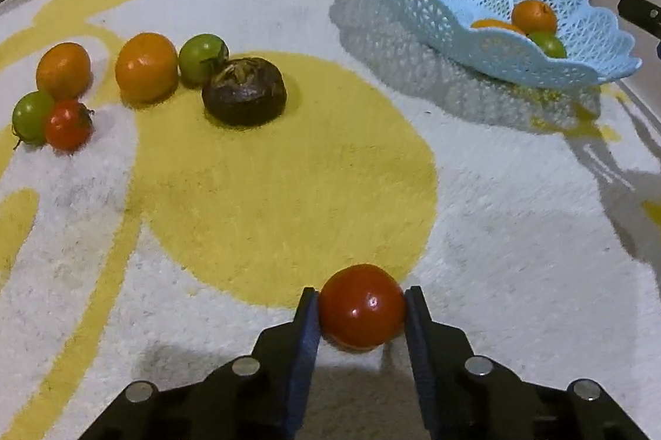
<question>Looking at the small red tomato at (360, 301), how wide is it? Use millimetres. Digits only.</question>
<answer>28</answer>
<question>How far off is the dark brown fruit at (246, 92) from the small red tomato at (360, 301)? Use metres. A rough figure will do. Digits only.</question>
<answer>0.11</answer>
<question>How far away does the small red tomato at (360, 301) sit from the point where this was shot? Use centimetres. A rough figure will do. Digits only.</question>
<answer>11</answer>
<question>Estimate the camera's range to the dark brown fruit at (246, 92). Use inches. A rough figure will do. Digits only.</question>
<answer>6</answer>
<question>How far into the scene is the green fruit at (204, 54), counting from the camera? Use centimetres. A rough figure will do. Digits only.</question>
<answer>16</answer>
